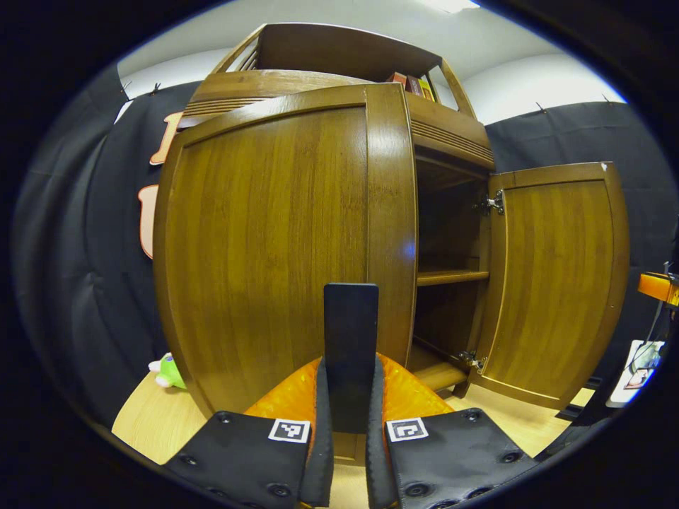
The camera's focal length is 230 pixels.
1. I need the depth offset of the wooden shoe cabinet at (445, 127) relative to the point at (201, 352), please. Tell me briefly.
That's about 0.101 metres.
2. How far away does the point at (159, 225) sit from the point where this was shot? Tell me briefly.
Around 0.199 metres.
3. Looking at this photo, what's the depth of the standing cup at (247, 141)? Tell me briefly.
I can't answer that: there isn't a standing cup in the photo.
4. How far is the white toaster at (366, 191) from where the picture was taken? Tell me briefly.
The camera can't see the white toaster from here.
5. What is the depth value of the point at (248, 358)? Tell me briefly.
Somewhere near 0.195 metres.
